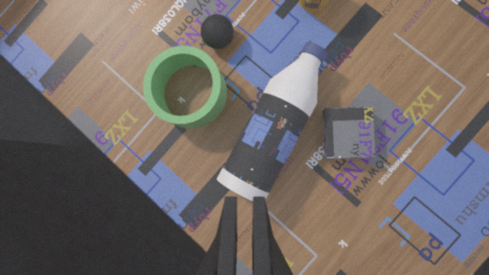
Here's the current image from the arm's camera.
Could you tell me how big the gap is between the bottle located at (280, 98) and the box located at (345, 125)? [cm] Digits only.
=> 1.2
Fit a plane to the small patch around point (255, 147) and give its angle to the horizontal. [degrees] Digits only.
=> 10
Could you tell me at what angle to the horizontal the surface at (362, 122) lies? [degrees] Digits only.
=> 0
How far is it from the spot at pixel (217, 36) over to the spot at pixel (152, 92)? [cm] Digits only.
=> 10.5
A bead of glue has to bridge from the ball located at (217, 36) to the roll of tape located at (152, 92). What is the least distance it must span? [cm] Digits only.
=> 1.5
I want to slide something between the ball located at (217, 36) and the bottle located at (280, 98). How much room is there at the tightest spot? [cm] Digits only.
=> 7.4
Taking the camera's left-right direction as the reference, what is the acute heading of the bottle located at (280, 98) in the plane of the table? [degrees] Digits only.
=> 62
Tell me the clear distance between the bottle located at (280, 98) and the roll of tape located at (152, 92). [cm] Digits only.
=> 4.2
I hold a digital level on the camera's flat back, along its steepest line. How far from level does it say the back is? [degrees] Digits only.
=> 8
